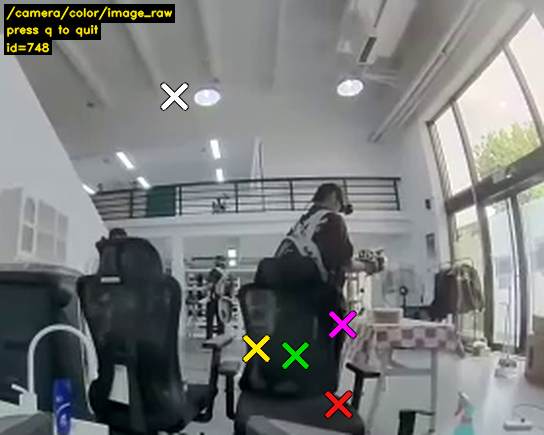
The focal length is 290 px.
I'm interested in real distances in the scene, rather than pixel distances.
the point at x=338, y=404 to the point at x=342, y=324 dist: 0.42 m
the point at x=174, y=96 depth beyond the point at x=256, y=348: 5.66 m
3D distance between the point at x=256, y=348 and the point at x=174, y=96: 7.17 m
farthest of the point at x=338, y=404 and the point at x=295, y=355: the point at x=295, y=355
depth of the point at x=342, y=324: 1.55 m
